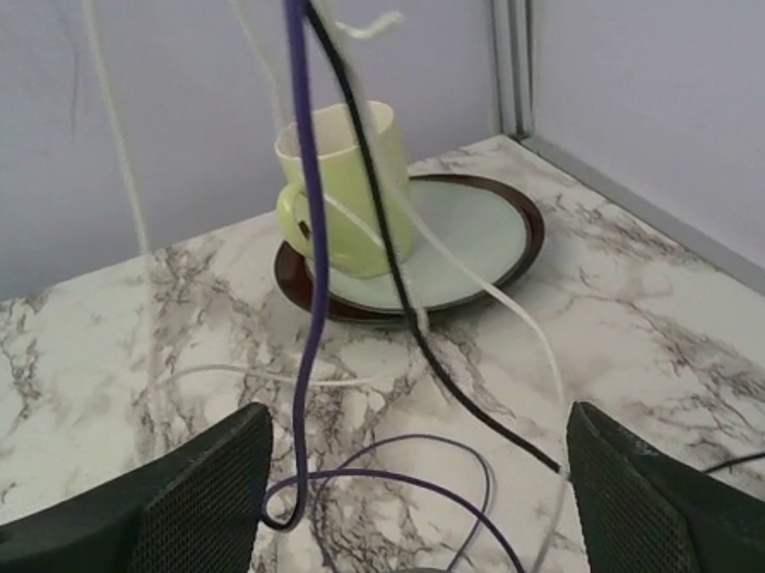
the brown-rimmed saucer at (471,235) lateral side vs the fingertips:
Right
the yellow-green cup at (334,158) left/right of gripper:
Left
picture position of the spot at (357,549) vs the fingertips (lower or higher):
Lower
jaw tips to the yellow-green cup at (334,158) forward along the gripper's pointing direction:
27 cm
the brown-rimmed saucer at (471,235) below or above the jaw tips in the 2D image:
Above
